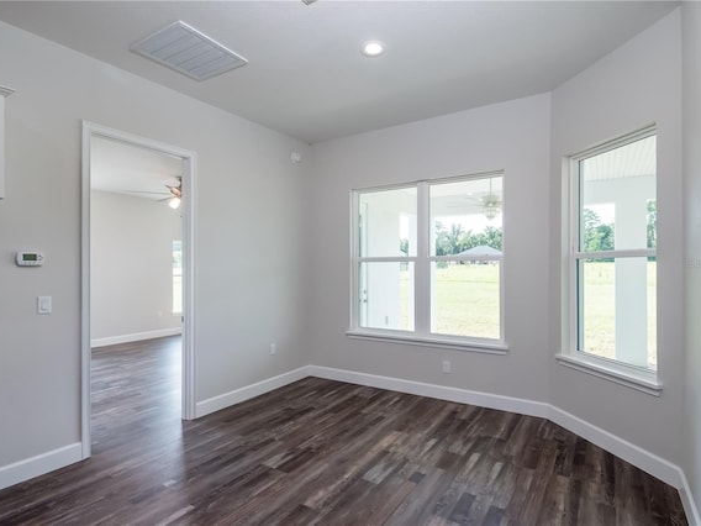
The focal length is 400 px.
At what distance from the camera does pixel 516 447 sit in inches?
119

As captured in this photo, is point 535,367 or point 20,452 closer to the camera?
point 20,452

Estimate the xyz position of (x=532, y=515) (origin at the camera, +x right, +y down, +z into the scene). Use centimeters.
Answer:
(99, 138, 221)

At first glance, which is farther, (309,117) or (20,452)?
(309,117)

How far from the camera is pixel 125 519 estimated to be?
2107 mm

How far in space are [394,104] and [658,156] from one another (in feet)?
6.86

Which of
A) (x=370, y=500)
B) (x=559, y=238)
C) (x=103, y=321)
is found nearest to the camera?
(x=370, y=500)

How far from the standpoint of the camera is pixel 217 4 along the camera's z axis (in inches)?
89.0

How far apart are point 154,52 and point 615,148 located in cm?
342

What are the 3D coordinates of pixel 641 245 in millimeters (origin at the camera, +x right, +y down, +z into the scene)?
(2030, -125, 2861)

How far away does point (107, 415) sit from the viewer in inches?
142

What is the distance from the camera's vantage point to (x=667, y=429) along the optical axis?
2.57m

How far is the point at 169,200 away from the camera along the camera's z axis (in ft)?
24.4

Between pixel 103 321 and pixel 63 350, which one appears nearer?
pixel 63 350

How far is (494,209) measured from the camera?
3965mm

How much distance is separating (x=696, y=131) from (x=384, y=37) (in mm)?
1834

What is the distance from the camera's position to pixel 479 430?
3.33 m

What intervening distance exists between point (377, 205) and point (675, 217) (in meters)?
2.81

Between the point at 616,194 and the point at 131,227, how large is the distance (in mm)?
7472

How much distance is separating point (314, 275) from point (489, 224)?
2148 millimetres

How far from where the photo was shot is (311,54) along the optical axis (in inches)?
112

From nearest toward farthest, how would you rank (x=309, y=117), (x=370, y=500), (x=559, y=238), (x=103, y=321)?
(x=370, y=500)
(x=559, y=238)
(x=309, y=117)
(x=103, y=321)

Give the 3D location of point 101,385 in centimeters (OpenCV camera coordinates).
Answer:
(-288, 142, 452)
